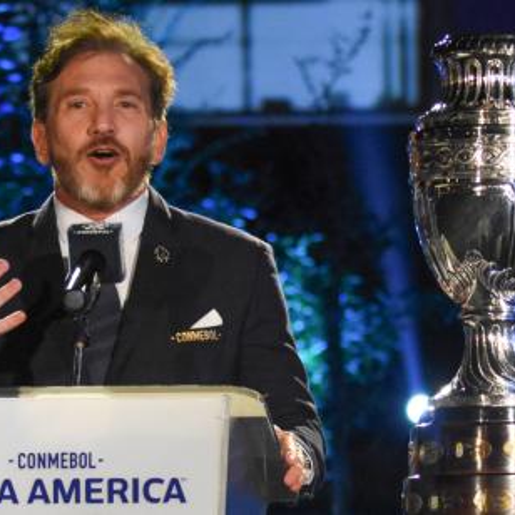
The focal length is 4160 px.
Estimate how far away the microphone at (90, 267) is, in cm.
682.4
